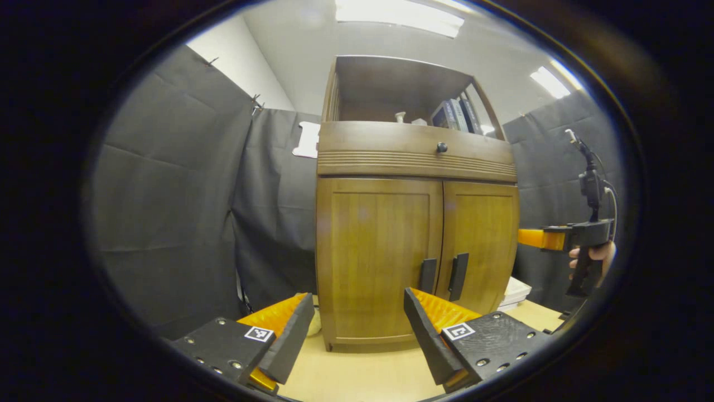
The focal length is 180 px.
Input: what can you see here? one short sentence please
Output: there's a wooden cabinet with some books on its shelf, black curtains around it, ceiling lights, a pair of gripper jaws in front and another gripper held by a hand on the right.
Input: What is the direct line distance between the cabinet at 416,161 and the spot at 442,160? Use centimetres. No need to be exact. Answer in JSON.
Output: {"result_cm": 8}
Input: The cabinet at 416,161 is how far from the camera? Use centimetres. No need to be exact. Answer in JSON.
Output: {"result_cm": 43}
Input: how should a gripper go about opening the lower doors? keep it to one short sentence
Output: grip one of the dark vertical handles near the middle and pull it gently outward, letting the door swing on its outer edge.
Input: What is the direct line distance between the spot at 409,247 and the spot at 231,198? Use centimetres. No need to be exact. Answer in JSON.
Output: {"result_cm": 92}
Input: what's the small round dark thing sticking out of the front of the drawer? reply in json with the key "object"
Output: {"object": "drawer knob"}
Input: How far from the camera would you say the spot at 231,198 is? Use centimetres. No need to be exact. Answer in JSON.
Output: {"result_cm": 81}
